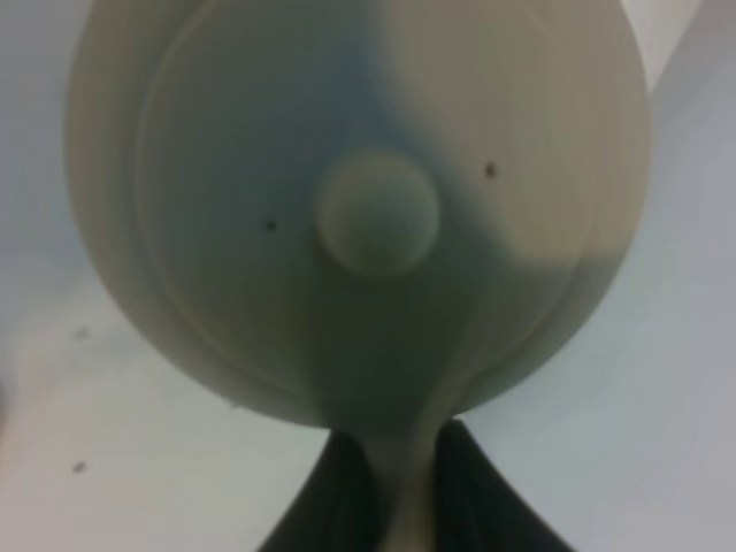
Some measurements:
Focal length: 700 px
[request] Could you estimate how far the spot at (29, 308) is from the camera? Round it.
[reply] approximately 0.20 m
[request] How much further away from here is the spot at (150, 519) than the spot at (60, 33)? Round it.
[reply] approximately 0.15 m
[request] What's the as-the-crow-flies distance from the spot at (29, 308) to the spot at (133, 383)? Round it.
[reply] approximately 0.05 m
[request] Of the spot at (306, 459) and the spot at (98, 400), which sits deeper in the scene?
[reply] the spot at (306, 459)
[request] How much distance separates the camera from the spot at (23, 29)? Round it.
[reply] approximately 0.15 m
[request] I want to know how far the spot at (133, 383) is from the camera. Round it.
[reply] approximately 0.24 m
